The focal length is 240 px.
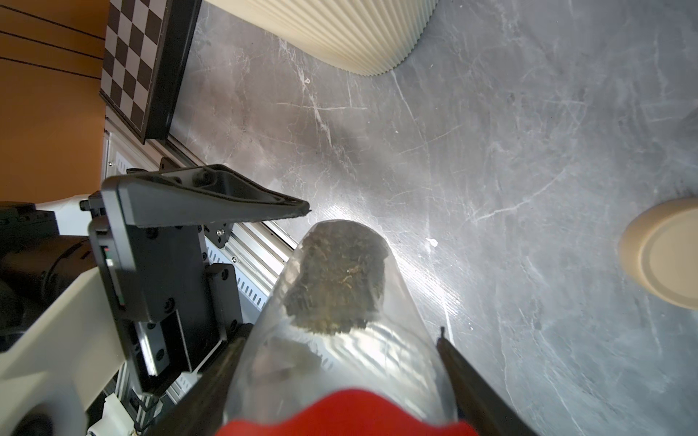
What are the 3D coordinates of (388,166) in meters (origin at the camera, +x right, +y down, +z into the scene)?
(0.057, -0.052, 0.298)

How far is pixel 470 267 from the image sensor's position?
27.9 cm

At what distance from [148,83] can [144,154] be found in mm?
159

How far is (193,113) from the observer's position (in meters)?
0.427

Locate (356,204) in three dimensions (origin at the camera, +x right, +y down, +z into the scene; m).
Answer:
(0.020, -0.011, 0.324)

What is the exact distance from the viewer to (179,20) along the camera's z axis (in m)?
0.373

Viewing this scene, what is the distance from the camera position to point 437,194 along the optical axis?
0.280 meters

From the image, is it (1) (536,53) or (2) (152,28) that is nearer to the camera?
(1) (536,53)

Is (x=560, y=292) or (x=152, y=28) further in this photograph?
(x=152, y=28)

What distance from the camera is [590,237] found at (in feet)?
0.750

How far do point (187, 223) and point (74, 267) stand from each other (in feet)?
0.289

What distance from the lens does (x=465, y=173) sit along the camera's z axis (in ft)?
0.866

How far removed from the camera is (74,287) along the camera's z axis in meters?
0.114

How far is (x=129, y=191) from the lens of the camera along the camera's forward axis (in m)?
0.114

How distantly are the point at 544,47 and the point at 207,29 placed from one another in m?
0.442

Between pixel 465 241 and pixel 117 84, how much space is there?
24.54 inches

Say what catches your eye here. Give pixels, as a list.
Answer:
- beige lid (664,253)

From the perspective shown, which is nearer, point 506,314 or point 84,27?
point 506,314
